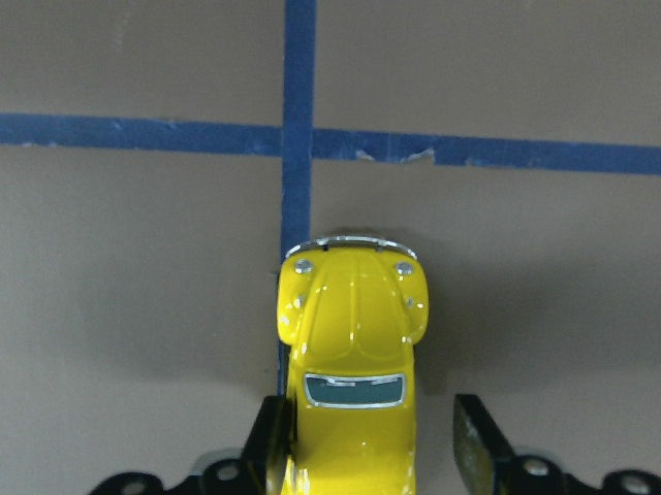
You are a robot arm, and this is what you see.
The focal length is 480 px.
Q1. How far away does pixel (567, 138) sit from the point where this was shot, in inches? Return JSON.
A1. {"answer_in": 6.5}

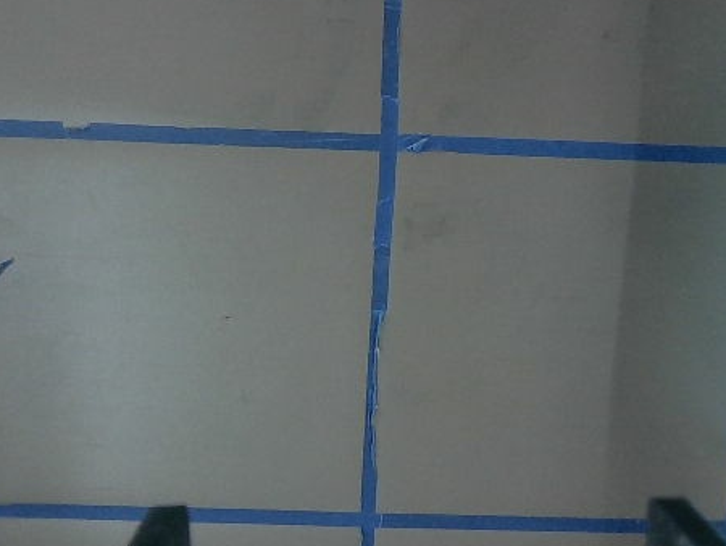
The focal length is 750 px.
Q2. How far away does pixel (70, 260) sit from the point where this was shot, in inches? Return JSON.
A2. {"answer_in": 17.7}

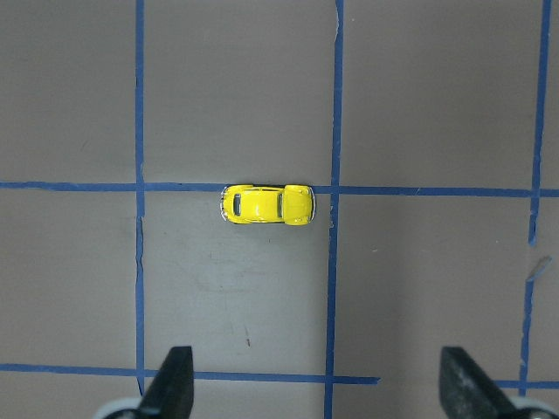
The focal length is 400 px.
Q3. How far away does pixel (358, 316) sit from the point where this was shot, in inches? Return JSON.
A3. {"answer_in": 19.9}

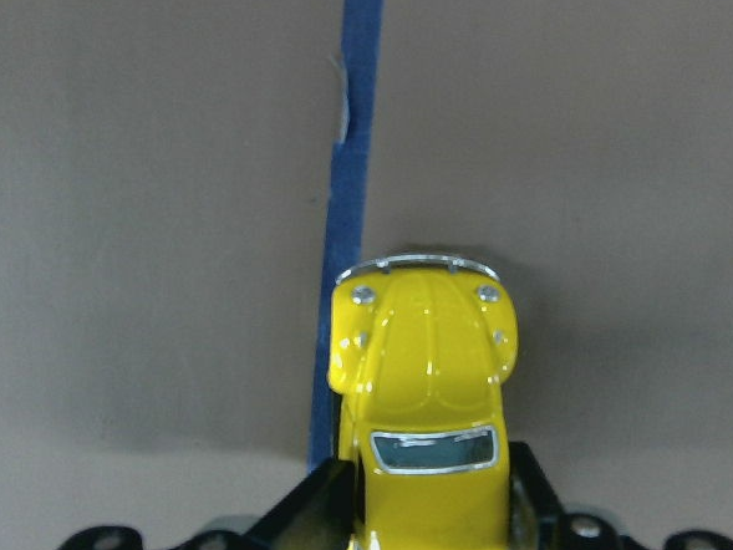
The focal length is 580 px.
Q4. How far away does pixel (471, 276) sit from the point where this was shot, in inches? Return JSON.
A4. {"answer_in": 5.7}

